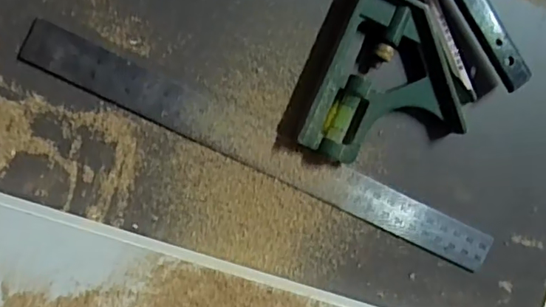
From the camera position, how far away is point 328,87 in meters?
0.303

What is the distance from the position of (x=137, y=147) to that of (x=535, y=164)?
0.838 ft

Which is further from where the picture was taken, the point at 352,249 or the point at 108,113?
the point at 352,249

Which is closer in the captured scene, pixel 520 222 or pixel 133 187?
pixel 133 187

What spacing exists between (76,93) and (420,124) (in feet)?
0.678

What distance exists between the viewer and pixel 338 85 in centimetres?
30.8

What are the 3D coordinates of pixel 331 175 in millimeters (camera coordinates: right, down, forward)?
(36, 13, 320)

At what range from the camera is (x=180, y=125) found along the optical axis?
30.2 centimetres

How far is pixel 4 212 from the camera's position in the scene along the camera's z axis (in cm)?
27.4

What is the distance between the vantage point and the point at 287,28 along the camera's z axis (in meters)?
0.309

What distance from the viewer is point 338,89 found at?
0.308 metres

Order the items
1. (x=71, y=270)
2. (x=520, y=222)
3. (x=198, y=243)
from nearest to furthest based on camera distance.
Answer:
(x=71, y=270), (x=198, y=243), (x=520, y=222)

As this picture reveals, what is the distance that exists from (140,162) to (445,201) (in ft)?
0.631

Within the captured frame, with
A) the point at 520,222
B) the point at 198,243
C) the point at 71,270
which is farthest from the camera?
the point at 520,222

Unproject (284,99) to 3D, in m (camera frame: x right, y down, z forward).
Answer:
(0.007, -0.033, 0.313)

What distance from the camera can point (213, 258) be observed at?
305 millimetres

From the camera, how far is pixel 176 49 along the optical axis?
0.984ft

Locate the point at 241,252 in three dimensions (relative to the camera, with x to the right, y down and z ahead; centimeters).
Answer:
(-1.9, 6.0, 31.8)

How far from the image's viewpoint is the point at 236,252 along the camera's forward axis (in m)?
0.318

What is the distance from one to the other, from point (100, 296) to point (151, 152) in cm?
8.4

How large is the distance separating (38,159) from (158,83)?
0.080 meters
